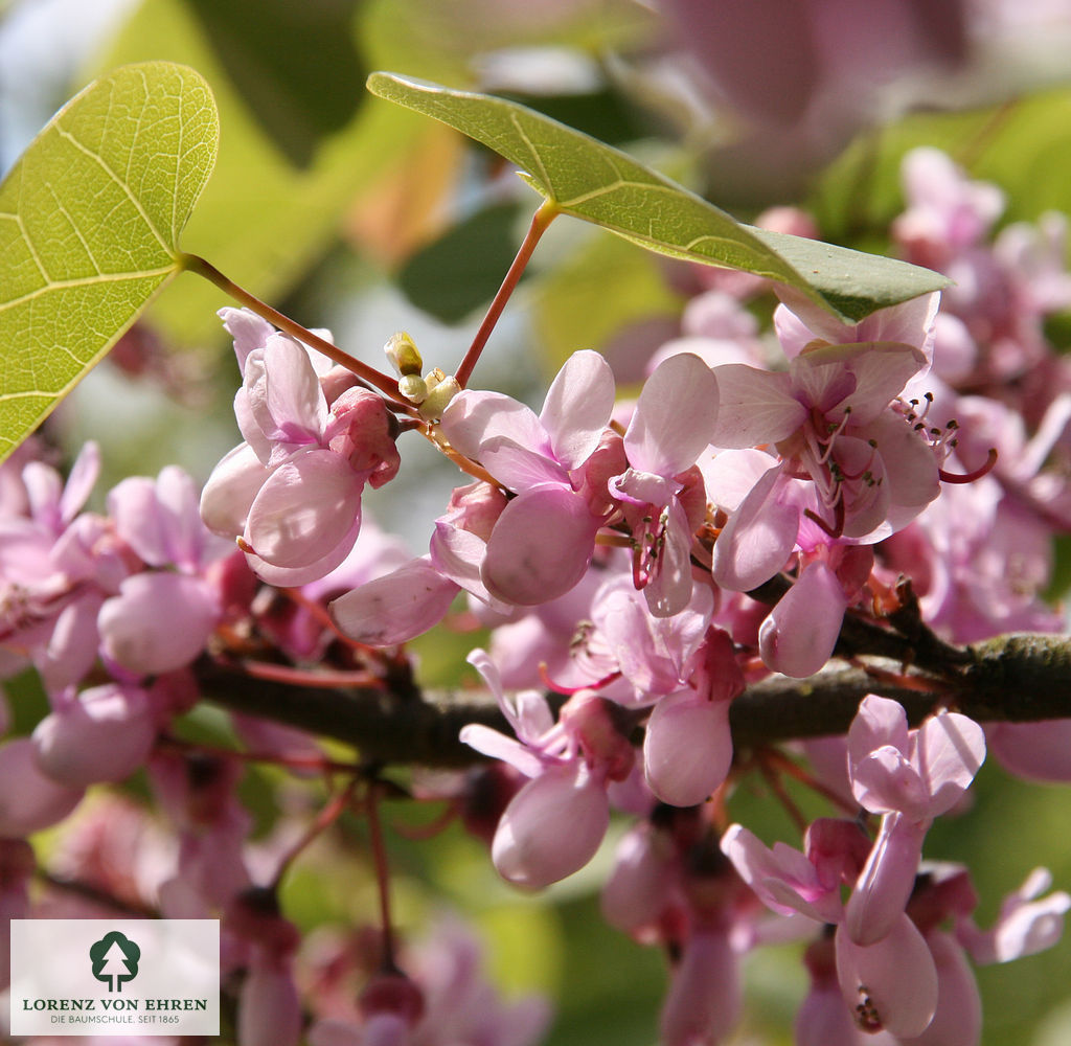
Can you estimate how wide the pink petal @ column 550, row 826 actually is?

0.8 cm

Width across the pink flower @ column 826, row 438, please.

1.8 cm

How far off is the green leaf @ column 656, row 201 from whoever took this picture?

12.9 cm

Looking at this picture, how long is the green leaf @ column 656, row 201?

4.3 cm

